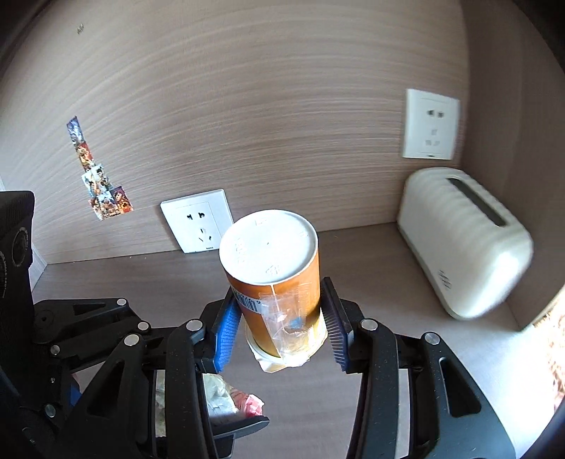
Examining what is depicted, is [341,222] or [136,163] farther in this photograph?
[341,222]

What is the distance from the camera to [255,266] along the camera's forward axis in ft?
0.24

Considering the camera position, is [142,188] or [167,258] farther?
[167,258]

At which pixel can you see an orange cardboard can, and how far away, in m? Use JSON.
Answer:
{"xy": [279, 286], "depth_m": 0.068}

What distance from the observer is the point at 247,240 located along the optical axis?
81mm

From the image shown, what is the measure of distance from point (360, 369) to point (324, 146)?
0.22 metres

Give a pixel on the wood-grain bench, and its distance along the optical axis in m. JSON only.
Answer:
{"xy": [371, 268], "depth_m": 0.244}

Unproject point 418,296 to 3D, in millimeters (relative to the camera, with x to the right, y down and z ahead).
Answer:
(154, 72, 201)

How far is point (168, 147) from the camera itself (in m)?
0.22

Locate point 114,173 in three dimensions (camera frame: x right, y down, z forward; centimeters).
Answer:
(-23.2, -8.1, 22.7)

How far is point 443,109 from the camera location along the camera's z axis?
18.5 cm

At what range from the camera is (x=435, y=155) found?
0.742 feet

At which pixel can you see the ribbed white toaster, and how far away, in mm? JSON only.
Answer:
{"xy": [463, 240], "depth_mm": 153}

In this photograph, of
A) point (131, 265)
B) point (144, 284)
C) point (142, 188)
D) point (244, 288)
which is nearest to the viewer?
point (244, 288)

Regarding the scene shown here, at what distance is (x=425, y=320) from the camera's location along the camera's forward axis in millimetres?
177

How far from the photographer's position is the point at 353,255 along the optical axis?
10.44 inches

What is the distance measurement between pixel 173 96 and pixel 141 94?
4.4cm

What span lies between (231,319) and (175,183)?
0.712ft

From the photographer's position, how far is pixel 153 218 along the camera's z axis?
279mm

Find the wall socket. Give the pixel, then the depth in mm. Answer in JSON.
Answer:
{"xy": [197, 221], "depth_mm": 273}

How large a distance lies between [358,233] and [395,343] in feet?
0.80
